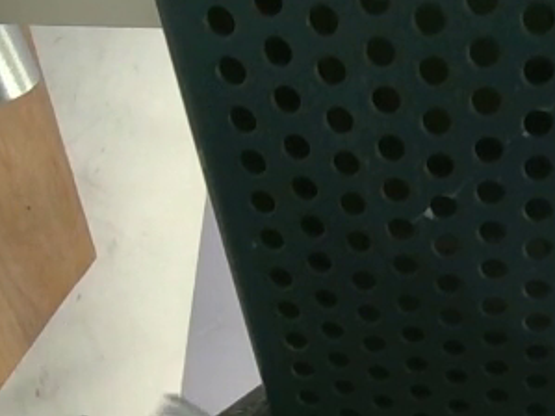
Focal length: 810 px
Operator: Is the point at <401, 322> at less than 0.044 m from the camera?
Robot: Nope.
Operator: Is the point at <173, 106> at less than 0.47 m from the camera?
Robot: Nope.
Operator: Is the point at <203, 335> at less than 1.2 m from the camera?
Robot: Yep.
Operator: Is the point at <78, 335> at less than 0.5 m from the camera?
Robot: Nope.
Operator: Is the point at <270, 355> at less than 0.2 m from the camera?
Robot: Yep.
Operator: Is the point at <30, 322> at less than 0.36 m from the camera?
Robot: Nope.
